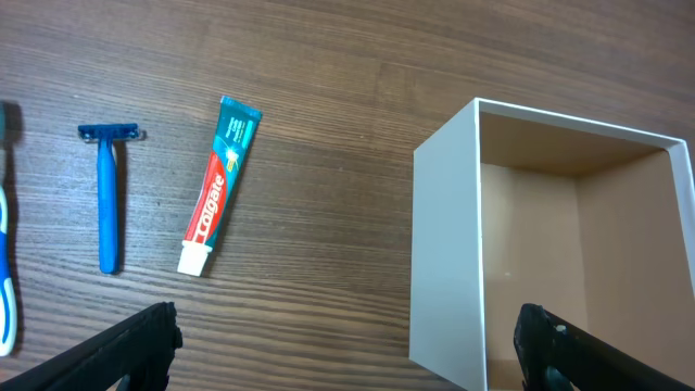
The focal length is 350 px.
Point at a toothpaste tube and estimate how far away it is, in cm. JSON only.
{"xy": [240, 117], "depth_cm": 29.2}
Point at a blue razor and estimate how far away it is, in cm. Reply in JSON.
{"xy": [119, 131], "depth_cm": 26.9}
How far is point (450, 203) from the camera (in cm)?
25.0
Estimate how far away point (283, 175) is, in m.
0.299
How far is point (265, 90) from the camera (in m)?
0.313
